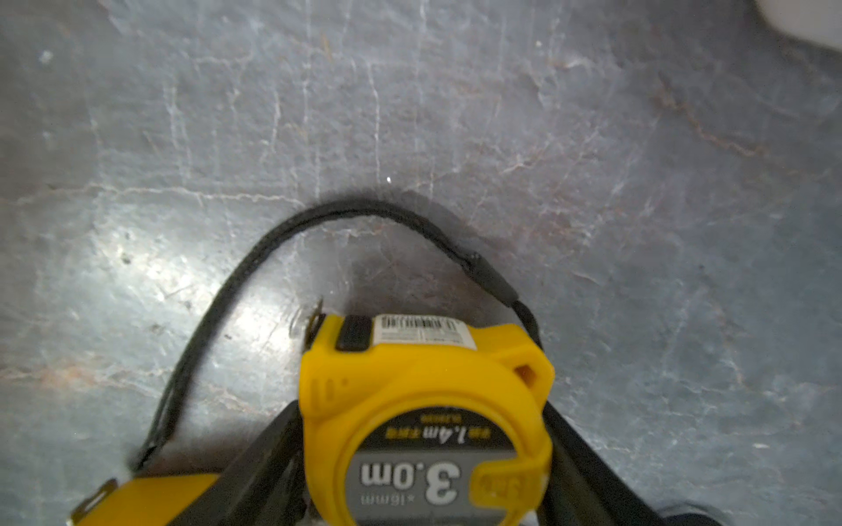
Compute the distance between the fingertips and the tape measure seen at (x=429, y=386). Answer in centimeters. Answer: ~4.0 centimeters.
